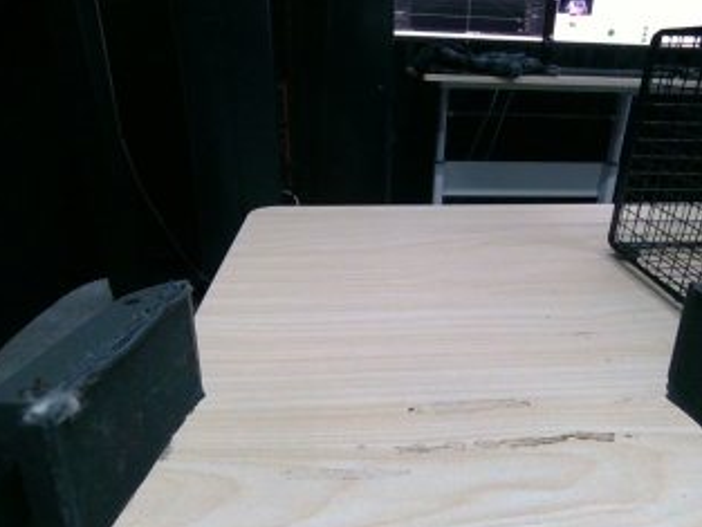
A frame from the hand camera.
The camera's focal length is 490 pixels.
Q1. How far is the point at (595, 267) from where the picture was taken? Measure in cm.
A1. 36.2 cm

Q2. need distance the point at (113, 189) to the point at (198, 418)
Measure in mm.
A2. 1318 mm

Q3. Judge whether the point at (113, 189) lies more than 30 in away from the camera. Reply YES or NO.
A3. YES

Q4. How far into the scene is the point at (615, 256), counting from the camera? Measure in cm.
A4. 38.0 cm

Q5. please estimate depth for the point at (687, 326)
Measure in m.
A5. 0.074 m

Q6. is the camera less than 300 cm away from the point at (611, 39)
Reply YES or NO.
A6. YES

